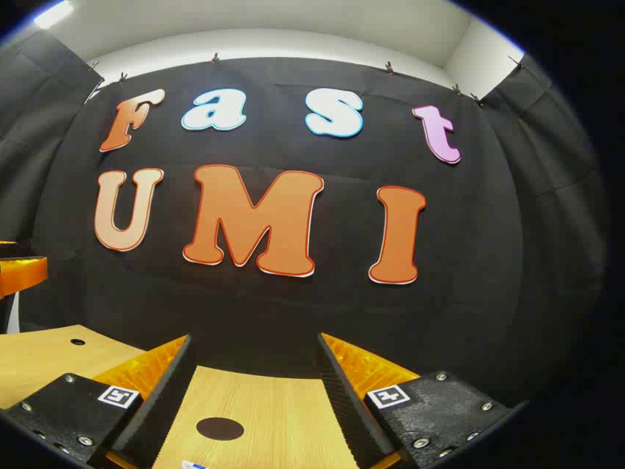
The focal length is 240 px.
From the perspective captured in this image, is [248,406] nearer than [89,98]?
Yes

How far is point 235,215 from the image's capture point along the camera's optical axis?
577mm

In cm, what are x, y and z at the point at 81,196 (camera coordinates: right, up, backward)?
(-82.2, 17.2, -53.3)

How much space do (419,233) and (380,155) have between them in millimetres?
268

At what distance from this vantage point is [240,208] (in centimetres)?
58.0

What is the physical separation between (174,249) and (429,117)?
98.3 cm

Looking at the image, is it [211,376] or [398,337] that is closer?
[211,376]

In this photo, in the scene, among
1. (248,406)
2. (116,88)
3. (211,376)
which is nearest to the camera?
(248,406)

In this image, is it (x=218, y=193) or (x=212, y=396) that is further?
(x=218, y=193)

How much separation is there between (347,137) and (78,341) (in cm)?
112.0

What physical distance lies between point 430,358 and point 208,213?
85.7 centimetres

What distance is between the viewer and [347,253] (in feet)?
1.955

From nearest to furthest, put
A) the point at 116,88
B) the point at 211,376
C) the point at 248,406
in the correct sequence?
the point at 248,406 < the point at 211,376 < the point at 116,88

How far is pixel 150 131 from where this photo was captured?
0.589 m

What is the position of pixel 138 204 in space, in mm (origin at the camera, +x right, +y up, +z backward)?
(-514, 106, -559)

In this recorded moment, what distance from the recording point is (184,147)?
593 mm

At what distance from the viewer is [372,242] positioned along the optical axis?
0.603 metres

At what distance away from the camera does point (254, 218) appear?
581 millimetres

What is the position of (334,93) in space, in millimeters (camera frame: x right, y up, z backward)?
(109, 535, -666)

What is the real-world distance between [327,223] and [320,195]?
0.083 m

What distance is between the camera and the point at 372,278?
595 millimetres

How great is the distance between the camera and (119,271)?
0.533 m

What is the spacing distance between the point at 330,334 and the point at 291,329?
10.5 centimetres
